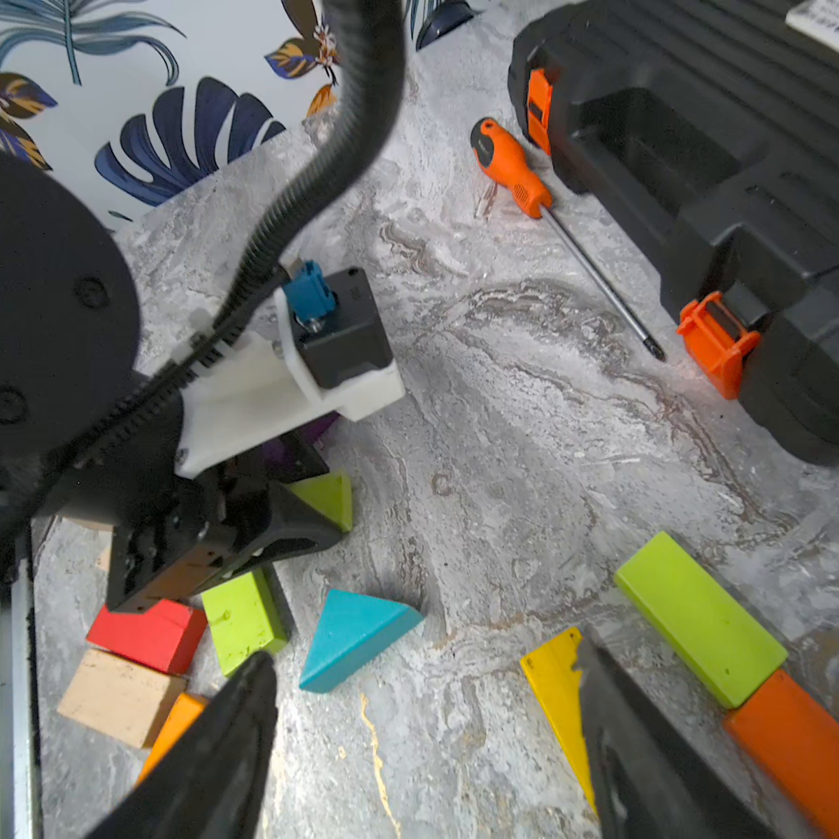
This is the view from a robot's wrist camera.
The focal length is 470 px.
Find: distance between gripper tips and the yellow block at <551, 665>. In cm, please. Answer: roughly 12.6cm
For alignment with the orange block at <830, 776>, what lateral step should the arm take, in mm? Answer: 140mm right
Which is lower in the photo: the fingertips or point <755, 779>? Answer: point <755, 779>
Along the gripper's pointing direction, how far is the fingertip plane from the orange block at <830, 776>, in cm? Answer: roughly 3.2cm
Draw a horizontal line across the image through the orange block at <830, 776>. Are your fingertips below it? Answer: no
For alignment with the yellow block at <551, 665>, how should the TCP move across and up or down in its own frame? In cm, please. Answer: 5.0cm right, 9.2cm down
